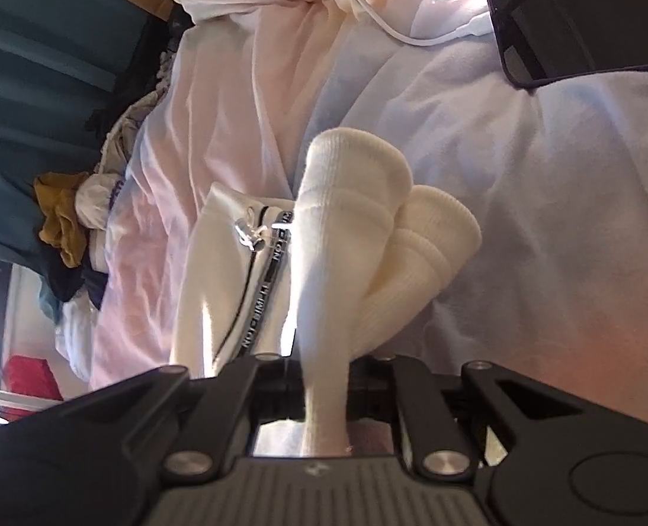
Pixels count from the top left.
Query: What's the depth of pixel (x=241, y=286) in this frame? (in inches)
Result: ~10.1 inches
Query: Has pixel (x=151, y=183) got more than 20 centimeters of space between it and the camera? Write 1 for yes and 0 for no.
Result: 1
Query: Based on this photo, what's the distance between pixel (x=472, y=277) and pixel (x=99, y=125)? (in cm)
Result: ~121.7 centimeters
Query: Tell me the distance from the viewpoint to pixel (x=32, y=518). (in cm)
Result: ~4.1 centimeters
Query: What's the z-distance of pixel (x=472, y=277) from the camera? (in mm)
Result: ~171 millimeters
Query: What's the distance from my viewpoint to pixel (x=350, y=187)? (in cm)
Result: ~10.9 centimeters
